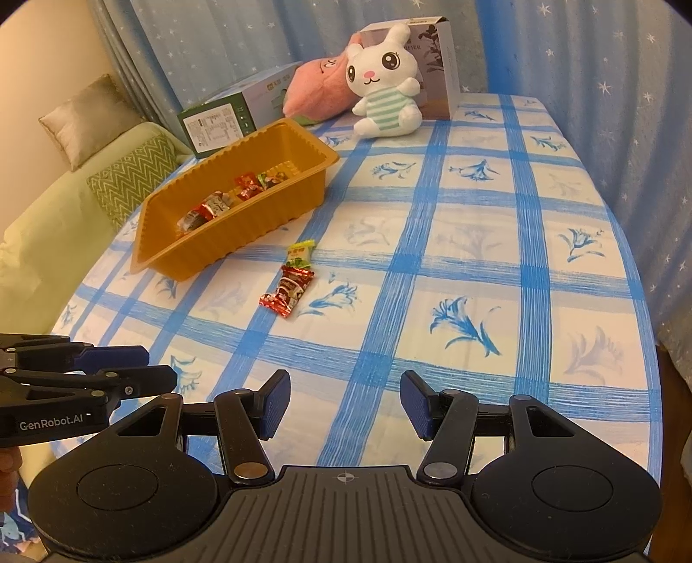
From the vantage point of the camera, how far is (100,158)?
102.4cm

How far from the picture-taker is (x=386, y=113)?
43.1 cm

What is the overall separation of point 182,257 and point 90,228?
3.904 feet

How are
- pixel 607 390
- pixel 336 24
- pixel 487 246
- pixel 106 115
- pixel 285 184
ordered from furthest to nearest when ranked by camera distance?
pixel 106 115 > pixel 336 24 > pixel 285 184 > pixel 487 246 > pixel 607 390

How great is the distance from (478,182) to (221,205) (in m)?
0.332

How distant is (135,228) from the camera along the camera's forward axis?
52.8 cm

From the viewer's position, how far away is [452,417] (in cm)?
7.9

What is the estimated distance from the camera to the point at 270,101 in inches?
22.50

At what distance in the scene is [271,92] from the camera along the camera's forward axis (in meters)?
0.569

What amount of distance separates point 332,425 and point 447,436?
16.5cm

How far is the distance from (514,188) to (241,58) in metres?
0.984

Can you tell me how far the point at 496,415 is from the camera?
0.081 m

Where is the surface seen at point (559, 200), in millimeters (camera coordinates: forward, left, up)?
(299, -245, 113)

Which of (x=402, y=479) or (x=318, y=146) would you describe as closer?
(x=402, y=479)

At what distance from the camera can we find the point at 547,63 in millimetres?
438

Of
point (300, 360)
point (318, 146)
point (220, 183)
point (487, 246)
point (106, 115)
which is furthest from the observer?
point (106, 115)

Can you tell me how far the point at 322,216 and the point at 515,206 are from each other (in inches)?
8.85

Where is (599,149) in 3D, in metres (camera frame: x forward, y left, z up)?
(0.490, -0.559, 0.331)

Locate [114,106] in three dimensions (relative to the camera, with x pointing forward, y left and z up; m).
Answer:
(1.050, 1.114, 0.933)

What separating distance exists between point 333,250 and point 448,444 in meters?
0.287

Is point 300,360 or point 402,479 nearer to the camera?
point 402,479

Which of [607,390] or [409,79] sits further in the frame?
[409,79]

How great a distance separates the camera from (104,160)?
1.026 metres
